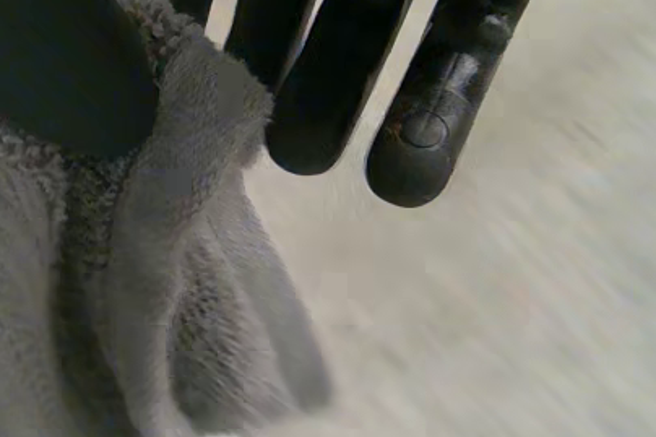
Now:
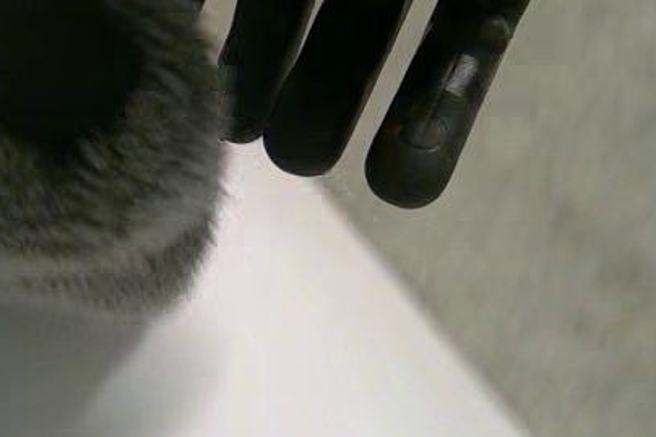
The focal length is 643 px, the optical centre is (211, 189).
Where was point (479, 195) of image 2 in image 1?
out of view
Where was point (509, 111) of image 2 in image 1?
[462, 420]
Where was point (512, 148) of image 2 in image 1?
out of view
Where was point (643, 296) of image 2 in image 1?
out of view
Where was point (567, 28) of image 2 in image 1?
[525, 343]
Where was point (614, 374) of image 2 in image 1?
out of view
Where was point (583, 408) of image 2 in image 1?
out of view
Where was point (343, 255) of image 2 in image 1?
out of view
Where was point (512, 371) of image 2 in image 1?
out of view
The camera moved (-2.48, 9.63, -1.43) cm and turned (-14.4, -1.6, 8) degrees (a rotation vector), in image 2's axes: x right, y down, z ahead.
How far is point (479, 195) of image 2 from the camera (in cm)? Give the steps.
Same point in image 1: out of view, so can't triangulate
Estimated depth ≈ 59.8 cm
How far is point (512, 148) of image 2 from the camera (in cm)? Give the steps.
Same point in image 1: out of view, so can't triangulate
Estimated depth ≈ 58.3 cm
